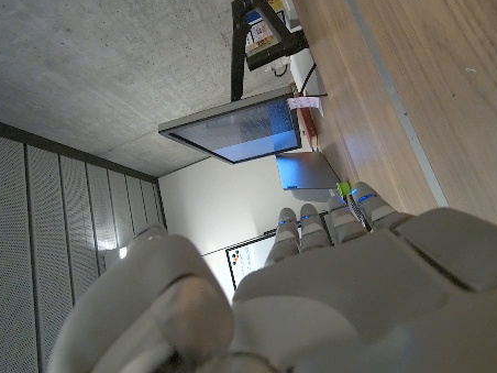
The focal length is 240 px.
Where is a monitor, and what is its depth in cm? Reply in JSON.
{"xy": [245, 130], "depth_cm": 75.8}
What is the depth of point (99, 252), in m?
1.710
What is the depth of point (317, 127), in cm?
106.1
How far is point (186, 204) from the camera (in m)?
2.538
